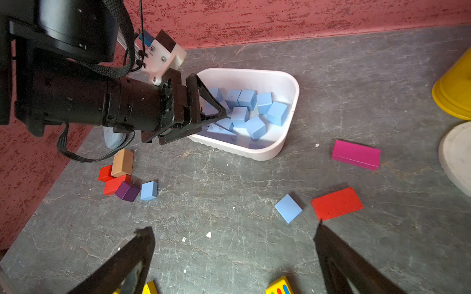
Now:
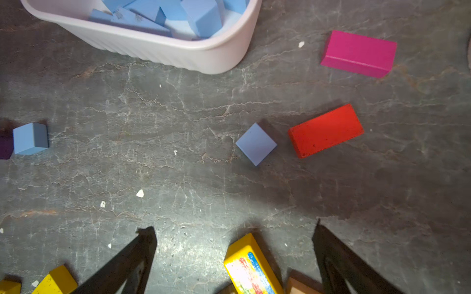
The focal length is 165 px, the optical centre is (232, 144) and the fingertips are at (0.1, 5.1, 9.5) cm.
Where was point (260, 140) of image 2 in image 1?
[291, 205]
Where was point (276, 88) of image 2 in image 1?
[302, 172]
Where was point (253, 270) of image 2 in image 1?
out of view
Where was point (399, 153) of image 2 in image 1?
[397, 226]
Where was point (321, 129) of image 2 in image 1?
[333, 202]
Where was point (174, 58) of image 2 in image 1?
[240, 153]
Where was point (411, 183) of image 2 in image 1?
[411, 252]
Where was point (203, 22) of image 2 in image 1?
[256, 133]
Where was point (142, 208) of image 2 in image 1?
[209, 245]
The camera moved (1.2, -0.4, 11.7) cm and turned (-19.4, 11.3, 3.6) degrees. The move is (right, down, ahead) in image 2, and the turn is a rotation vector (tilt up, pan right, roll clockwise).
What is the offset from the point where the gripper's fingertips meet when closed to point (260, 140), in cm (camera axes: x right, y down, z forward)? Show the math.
Match in image 1: (291, 205)
Lens distortion: small
Without the rotation = (291, 205) rotated by (19.4, -11.3, -3.6) degrees = (255, 143)
Shift in x = 255 - 260 = -5 px, too small to triangulate
Depth ≈ 16.3 cm
Right of the camera = (x - centre x) * depth / focal length = (260 - 232) * 16.3 / 165 = 2.8 cm
Down from the camera = (y - centre y) * depth / focal length = (140 - 144) * 16.3 / 165 = -0.4 cm
From the fingertips = (right, down, depth) - fingertips = (2.8, -0.4, 16.3) - (0.1, 5.1, 9.5) = (2.7, -5.5, 6.8) cm
If I closed now, would that point be between the fingertips? no
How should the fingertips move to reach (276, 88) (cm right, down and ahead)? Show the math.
Match in image 1: (302, 172)
Lens distortion: small, but non-square pixels can throw off triangulation
Depth ≈ 18.3 cm
Right of the camera ≈ 4.9 cm
Down from the camera ≈ -5.7 cm
From the fingertips = (right, down, depth) - fingertips = (4.9, -5.7, 18.3) - (0.1, 5.1, 9.5) = (4.8, -10.8, 8.8) cm
If I closed now, would that point be between the fingertips? no
